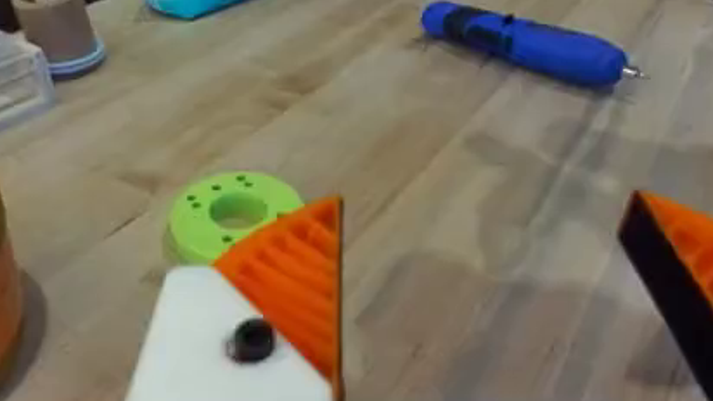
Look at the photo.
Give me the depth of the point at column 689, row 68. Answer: 25.8 inches.
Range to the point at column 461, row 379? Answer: 13.5 inches.
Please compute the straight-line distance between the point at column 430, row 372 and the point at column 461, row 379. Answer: 0.7 inches.
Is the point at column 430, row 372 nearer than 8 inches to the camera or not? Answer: No.
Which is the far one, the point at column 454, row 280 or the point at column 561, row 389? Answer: The point at column 454, row 280.
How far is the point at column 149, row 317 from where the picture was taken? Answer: 14.1 inches.
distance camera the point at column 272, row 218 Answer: 15.9 inches.
